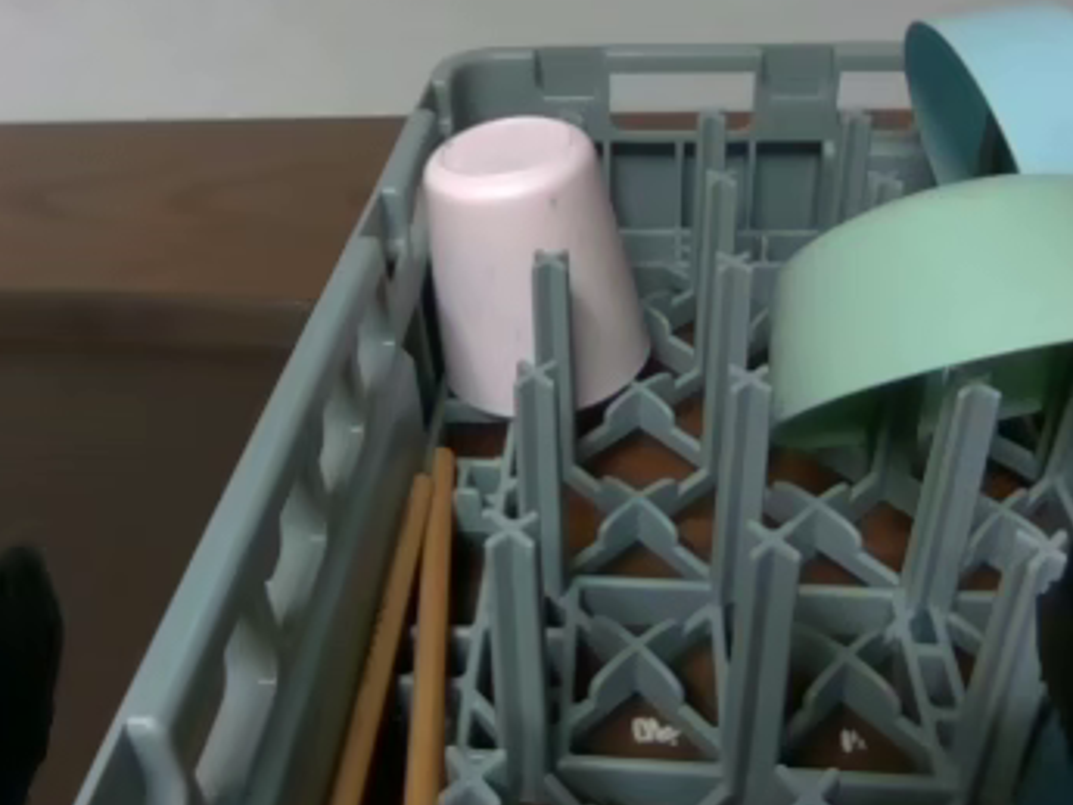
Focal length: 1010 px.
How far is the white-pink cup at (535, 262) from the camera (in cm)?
34.0
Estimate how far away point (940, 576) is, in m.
0.271
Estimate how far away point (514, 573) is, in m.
0.209
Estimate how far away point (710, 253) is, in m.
0.413
